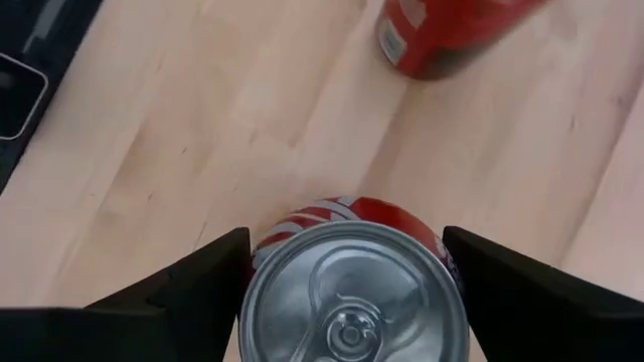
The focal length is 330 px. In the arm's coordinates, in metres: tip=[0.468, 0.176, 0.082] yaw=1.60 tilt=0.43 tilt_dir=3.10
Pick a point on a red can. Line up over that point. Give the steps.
Red can: at (352, 292)
Going straight down, the gripper lands at: (350, 238)
Error right in the picture: about -0.003 m
Error up in the picture: about -0.010 m
Picture right, in the arm's axes = (cos(yaw), sin(yaw)) = (cos(1.60), sin(1.60)) = (-0.029, 1.000)
Picture up, in the arm's axes = (-sin(yaw), cos(yaw)) = (-1.000, -0.029)
Move = error right * picture right + error up * picture up = -0.003 * (-0.029, 1.000) + (-0.010) * (-1.000, -0.029) = (0.010, -0.003) m
New position = tip + move = (0.468, 0.176) + (0.010, -0.003) = (0.478, 0.173) m
Distance to move = sqrt(0.010^2 + (-0.003)^2) = 0.010 m
Lined up before moving (within 0.02 m)? 0.010 < 0.02, so yes
